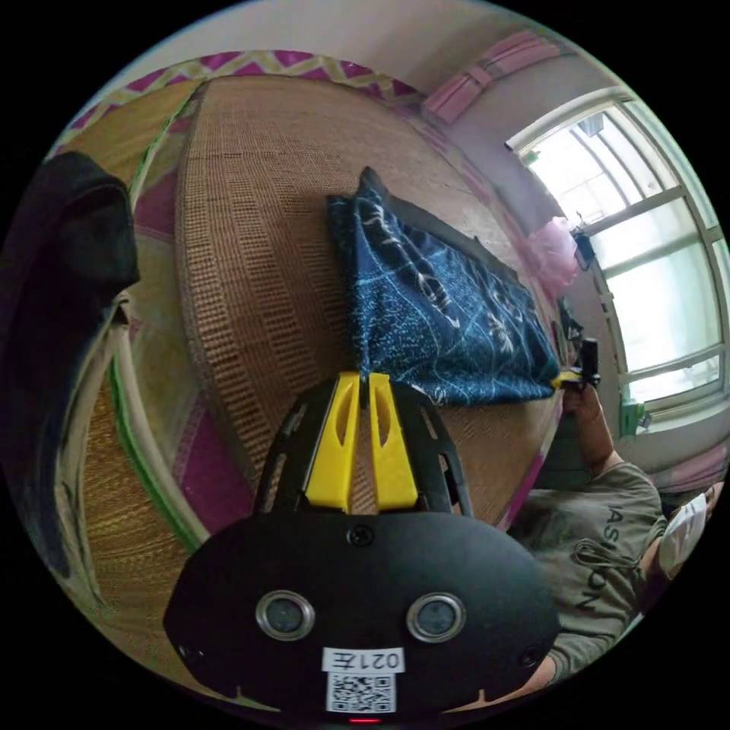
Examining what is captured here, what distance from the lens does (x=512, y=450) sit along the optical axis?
12.44 inches

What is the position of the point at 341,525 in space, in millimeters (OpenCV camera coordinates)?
(-7, 41, 48)

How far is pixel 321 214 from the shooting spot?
214mm

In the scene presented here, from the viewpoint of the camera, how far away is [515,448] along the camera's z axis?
1.068 feet

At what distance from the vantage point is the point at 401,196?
1.031ft

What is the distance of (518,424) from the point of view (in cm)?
34.2

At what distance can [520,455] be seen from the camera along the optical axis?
1.098 feet

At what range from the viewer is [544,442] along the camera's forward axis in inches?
16.87

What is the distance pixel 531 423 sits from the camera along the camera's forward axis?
0.382m

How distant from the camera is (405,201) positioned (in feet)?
1.045
